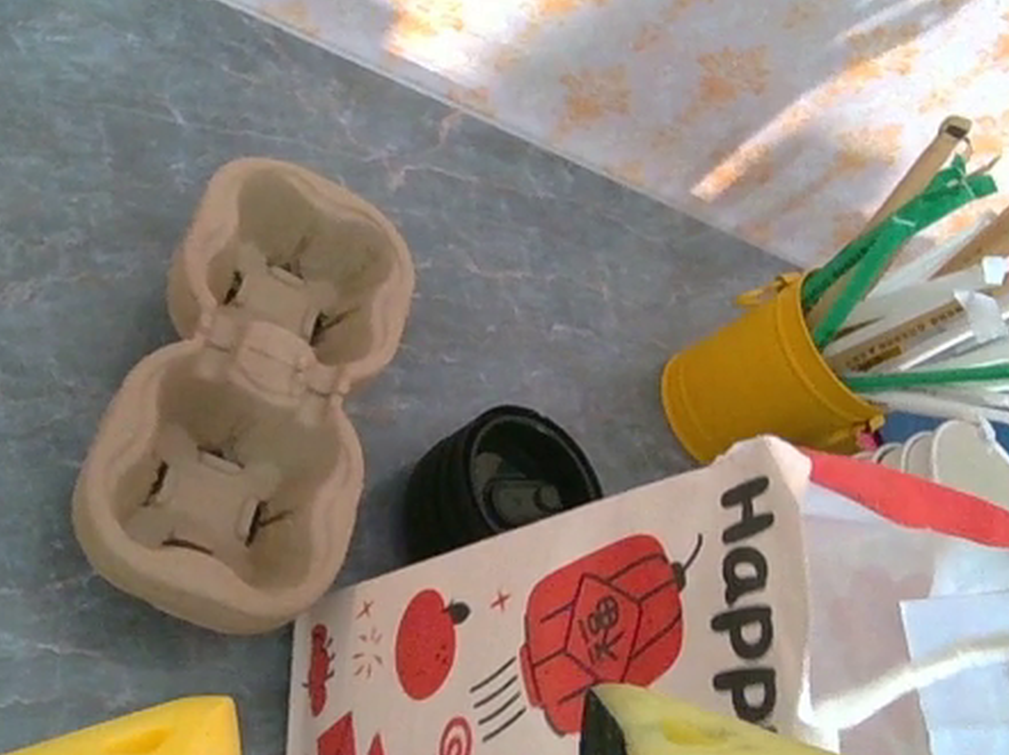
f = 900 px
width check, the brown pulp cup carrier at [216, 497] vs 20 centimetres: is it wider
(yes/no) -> No.
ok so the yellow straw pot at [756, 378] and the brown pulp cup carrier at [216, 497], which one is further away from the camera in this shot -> The yellow straw pot.
